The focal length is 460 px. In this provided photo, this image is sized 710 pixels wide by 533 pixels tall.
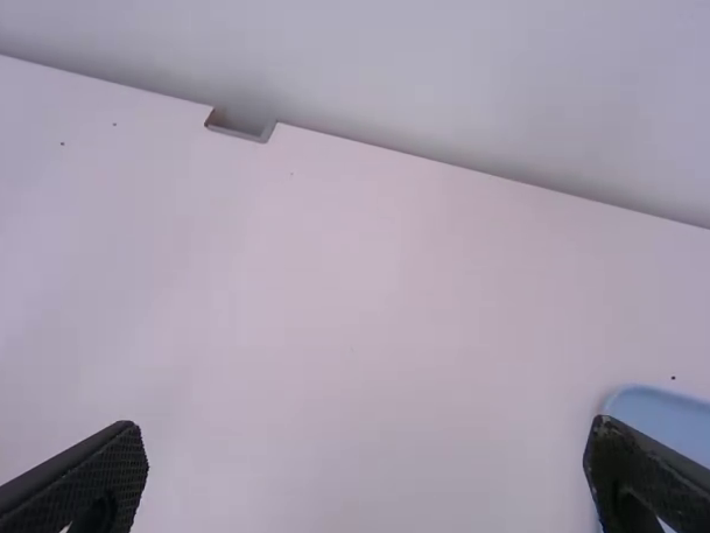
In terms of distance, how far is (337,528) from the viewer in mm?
279

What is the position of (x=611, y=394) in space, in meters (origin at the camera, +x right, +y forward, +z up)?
(0.190, 0.332, -0.095)

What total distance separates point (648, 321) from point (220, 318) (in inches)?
13.54

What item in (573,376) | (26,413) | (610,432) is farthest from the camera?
(573,376)

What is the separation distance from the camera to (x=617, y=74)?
35.2 centimetres

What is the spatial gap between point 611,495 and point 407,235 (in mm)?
321

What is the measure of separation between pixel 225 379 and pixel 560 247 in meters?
0.300

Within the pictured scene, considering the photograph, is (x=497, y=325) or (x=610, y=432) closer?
(x=610, y=432)

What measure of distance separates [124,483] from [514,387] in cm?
29.8

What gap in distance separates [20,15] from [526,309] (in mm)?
554

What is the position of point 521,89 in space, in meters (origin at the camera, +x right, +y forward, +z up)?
(0.140, 0.384, 0.149)

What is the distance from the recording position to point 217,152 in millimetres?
427

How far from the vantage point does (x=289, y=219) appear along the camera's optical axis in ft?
1.294

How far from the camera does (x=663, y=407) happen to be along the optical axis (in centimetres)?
32.8

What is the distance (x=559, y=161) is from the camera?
43.3 centimetres

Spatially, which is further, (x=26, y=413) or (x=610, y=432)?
(x=26, y=413)

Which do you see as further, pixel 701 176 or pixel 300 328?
pixel 701 176

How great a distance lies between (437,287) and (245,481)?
20.0 cm

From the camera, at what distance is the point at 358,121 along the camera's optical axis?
45.6 centimetres

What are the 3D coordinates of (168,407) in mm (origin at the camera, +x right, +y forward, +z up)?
(-127, 308, -96)

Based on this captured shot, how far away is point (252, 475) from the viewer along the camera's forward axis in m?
0.291

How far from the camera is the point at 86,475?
0.077 m

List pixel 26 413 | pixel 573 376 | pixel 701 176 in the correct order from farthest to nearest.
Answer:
pixel 701 176, pixel 573 376, pixel 26 413
